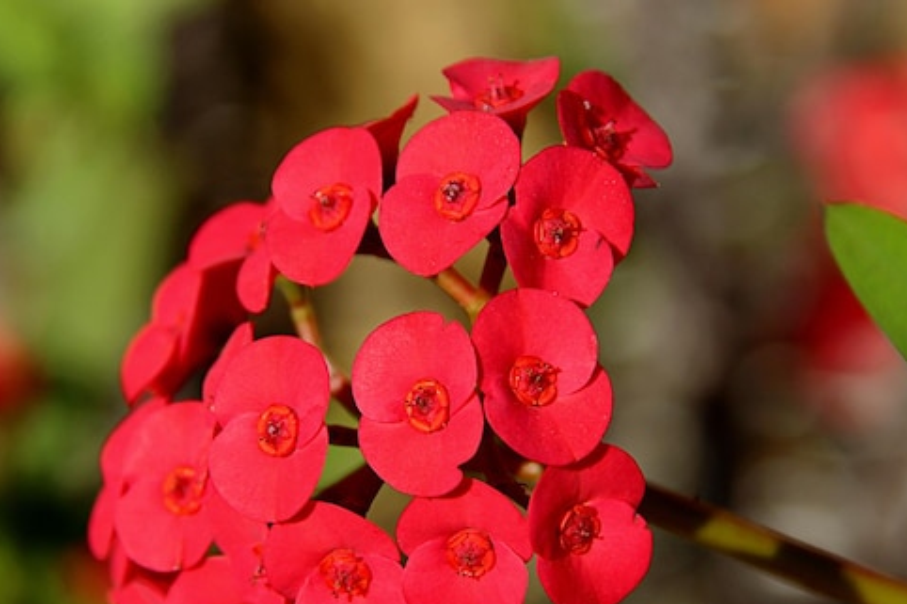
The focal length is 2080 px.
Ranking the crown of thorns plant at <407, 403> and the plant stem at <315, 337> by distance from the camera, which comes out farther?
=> The plant stem.
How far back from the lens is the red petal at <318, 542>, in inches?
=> I'd estimate 6.5 inches.
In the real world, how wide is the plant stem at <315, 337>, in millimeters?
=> 2 millimeters wide.
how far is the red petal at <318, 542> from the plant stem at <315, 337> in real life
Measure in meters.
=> The distance is about 0.026 meters.
